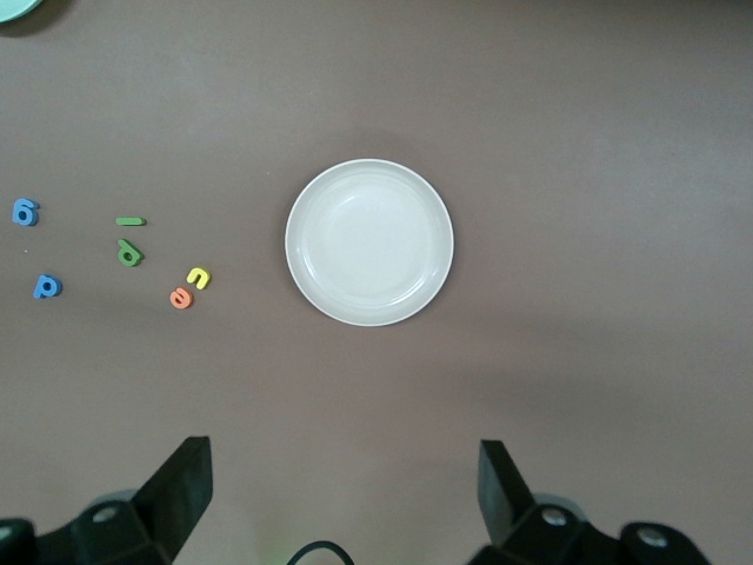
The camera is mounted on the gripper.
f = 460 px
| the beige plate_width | 8 inches |
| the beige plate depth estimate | 22 inches |
